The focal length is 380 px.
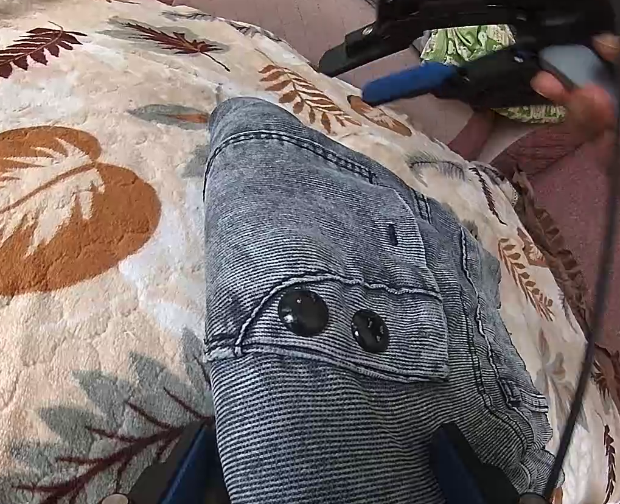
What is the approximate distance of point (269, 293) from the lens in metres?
0.10

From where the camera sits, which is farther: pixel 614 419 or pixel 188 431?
pixel 614 419

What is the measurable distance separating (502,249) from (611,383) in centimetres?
33.8

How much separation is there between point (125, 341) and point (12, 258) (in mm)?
56

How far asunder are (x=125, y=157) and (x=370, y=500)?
19.1 centimetres

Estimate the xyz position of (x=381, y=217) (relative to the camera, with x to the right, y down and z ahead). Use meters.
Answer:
(0.029, -0.015, 0.154)

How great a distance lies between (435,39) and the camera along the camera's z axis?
56.2cm

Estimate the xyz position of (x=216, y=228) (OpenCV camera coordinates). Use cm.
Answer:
(-3.2, -0.9, 12.6)

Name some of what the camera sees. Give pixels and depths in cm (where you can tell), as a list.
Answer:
- leaf-patterned blanket [17, 206]: 12.1 cm
- black cable [601, 303]
- grey-blue denim pants [334, 291]: 11.1 cm

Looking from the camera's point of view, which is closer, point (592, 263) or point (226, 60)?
point (226, 60)

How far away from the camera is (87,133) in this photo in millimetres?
176

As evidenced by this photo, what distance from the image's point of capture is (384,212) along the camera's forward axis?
0.16m

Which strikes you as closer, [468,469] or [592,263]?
[468,469]

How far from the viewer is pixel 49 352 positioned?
95mm

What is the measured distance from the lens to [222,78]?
1.045ft

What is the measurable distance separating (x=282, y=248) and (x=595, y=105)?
157 mm

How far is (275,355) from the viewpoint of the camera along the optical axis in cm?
9.3

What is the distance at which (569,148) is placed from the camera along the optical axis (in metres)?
0.76
